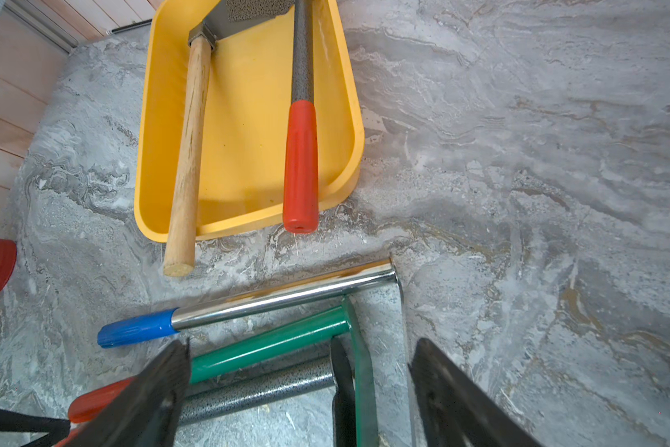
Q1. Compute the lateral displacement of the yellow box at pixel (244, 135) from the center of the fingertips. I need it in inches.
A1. For the yellow box at pixel (244, 135): 3.0 inches left.

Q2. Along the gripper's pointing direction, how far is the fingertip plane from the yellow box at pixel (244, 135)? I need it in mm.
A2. I'd say 291 millimeters.

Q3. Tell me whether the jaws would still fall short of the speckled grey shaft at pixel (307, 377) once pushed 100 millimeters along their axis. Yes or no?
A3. No.

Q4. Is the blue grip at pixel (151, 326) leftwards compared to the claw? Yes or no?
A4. Yes.

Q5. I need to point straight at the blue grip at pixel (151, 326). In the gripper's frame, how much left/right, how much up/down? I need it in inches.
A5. The alignment correction needed for the blue grip at pixel (151, 326) in the tool frame is 6.6 inches left and 6.5 inches down.

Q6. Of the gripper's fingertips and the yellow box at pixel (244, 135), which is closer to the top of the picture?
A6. The yellow box at pixel (244, 135) is nearer the top of the picture than the gripper's fingertips.

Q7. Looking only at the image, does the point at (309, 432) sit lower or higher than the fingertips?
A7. The point at (309, 432) is lower in the image.

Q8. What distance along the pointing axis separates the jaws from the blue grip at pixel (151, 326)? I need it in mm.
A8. Around 149 millimeters to go.

